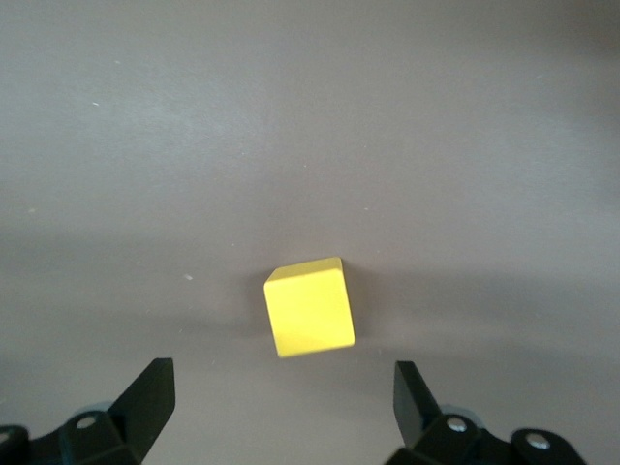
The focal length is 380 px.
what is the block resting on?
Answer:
it's sitting on a plain grey surface.
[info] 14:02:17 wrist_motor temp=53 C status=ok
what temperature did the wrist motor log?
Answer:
53 c
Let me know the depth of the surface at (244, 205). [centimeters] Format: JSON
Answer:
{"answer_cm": 27.5}
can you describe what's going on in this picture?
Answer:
a single yellow block sits on a mostly bare grey surface with a few tiny light specks on it. two black gripper fingers with metal screws poke in from the bottom corners, open on either side and not touching the block.
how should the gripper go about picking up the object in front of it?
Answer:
line the jaws up with two opposite sides of the block and close them gently so it doesn't twist or slip.
